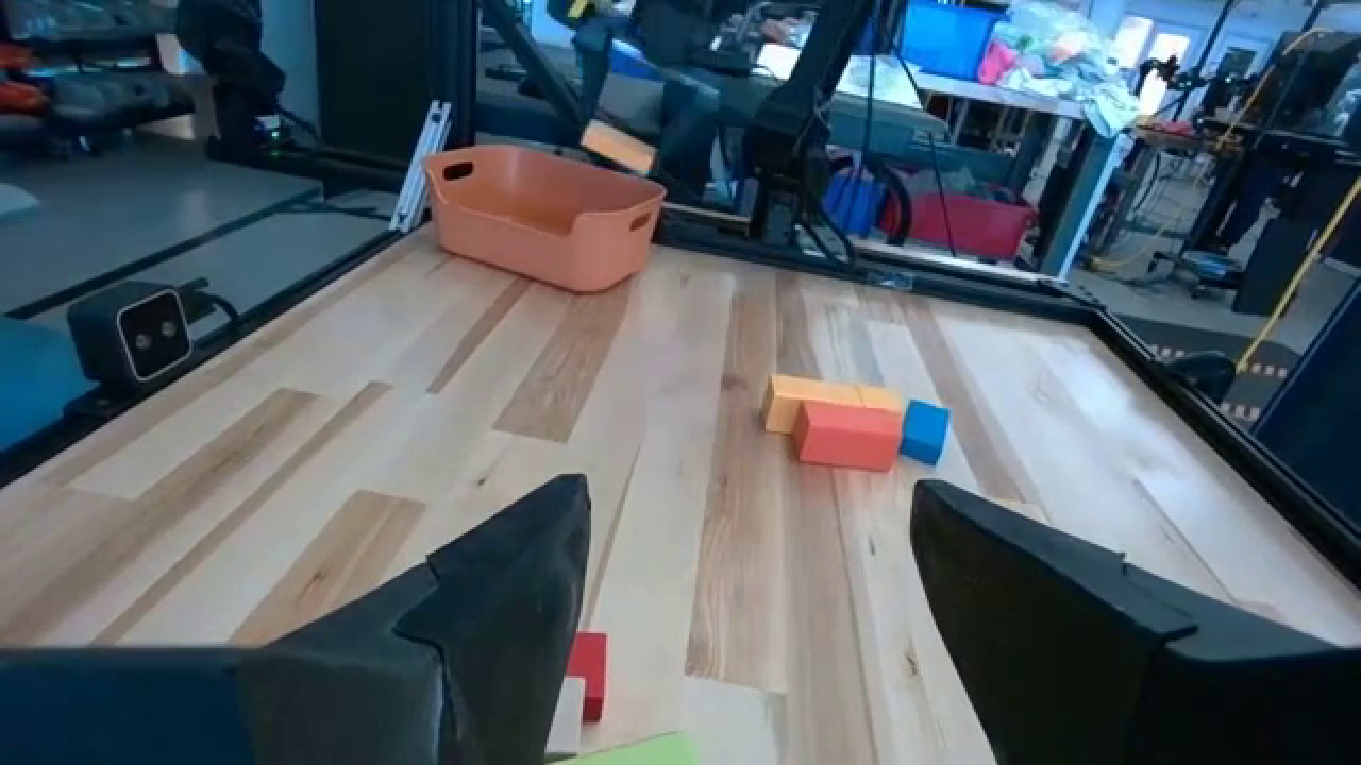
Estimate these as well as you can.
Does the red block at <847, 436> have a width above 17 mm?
Yep.
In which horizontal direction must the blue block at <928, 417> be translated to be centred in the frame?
Left.
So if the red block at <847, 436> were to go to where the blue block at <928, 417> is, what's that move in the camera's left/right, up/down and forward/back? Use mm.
Right by 68 mm, then up by 10 mm, then forward by 50 mm.
